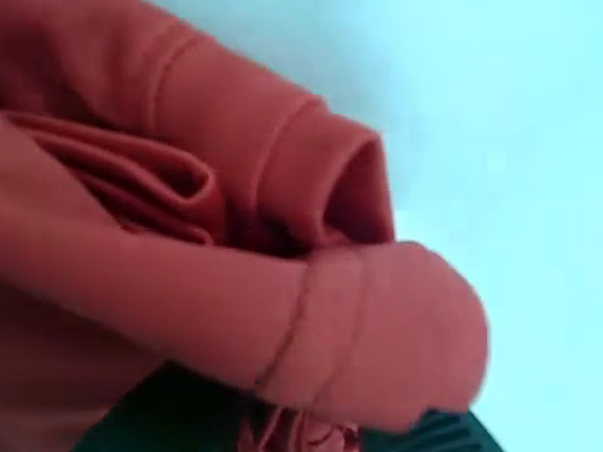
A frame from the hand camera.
- How far back from the lens is the spot at (255,172)? Tell me briefly.
- Close to 9 cm.
- Give me the direct distance from the spot at (179,204) to the spot at (116,125). Answer in a sentence.
- They're about 2 cm apart.
- The spot at (92,99) and the spot at (454,423): distance? Tell me briefly.
- ~8 cm
- Give the 3D distance separating the spot at (175,227) and the spot at (288,325). Tell me briefly.
- Around 3 cm.
